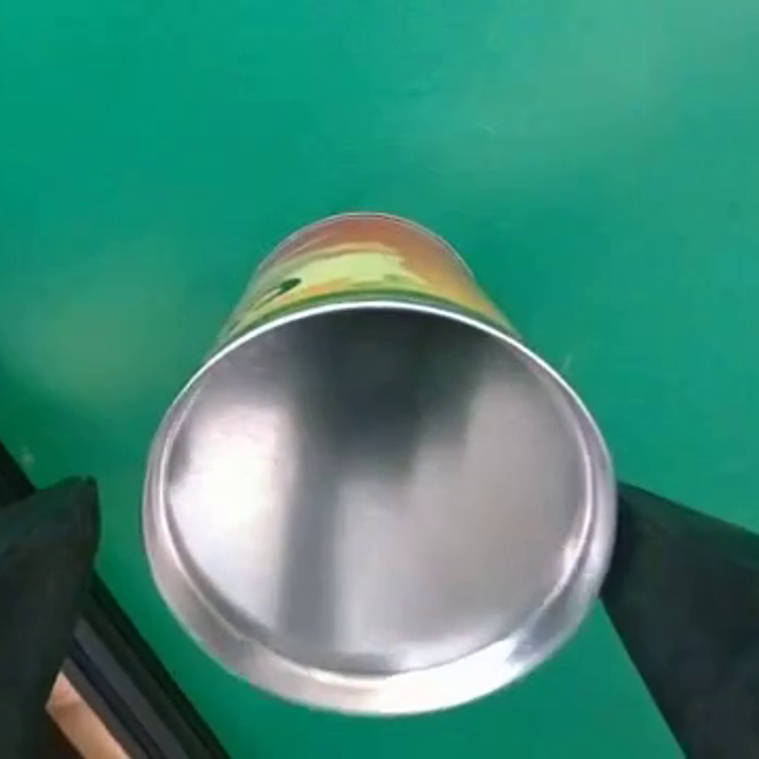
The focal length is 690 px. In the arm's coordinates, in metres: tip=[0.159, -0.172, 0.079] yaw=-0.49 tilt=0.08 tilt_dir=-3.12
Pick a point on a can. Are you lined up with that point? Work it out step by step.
Can: at (378, 507)
Where the gripper would land: (343, 505)
Error right in the image ≈ 0.004 m
Error up in the image ≈ 0.007 m
Image right, in the arm's axes = (cos(yaw), sin(yaw)) = (cos(-0.49), sin(-0.49)) = (0.882, -0.471)
Image up, in the arm's axes = (-sin(yaw), cos(yaw)) = (0.471, 0.882)
Move = error right × image right + error up × image up = 0.004 × (0.882, -0.471) + 0.007 × (0.471, 0.882) = (0.007, 0.004) m
Target = tip + move = (0.159, -0.172) + (0.007, 0.004) = (0.166, -0.168) m
Length of the move = √(0.007² + 0.004²) = 0.008 m
Lined up (within 0.02 m)? 0.008 < 0.02, so yes
